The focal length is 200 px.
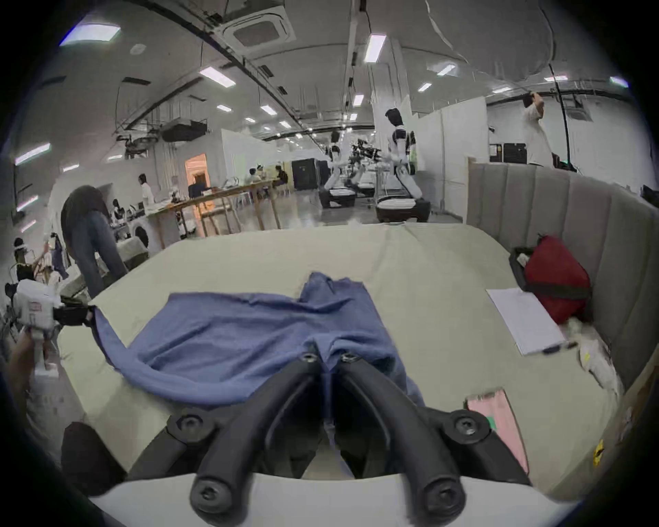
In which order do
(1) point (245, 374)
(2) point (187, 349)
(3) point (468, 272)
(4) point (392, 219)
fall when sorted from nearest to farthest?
(1) point (245, 374) < (2) point (187, 349) < (3) point (468, 272) < (4) point (392, 219)

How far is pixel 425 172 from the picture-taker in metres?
3.078

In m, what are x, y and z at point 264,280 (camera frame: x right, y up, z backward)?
(-0.197, -0.050, -0.569)

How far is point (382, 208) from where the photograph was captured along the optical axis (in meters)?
2.306

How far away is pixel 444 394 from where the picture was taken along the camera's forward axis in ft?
0.704

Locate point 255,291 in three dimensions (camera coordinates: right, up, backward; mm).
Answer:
(-205, -78, -513)

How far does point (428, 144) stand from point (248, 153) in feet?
23.014

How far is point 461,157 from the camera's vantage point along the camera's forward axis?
204.8 centimetres

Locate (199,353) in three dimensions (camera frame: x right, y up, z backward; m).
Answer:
(-0.255, -0.176, -0.299)

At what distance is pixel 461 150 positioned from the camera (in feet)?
6.589

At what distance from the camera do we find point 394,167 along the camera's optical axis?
7.085ft

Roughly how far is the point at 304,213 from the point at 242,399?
3775 millimetres

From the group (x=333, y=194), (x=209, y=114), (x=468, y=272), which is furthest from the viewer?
(x=209, y=114)

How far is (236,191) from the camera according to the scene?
169.1cm

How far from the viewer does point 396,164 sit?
2067 millimetres

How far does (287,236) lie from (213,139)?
23.830ft

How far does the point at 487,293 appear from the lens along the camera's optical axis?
15.21 inches

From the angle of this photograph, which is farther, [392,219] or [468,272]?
[392,219]

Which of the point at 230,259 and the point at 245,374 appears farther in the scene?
the point at 230,259

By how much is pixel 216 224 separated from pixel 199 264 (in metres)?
3.326

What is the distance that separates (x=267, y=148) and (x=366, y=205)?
592.6 centimetres

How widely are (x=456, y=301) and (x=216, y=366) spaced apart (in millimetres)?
520

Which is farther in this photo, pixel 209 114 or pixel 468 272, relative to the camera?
pixel 209 114
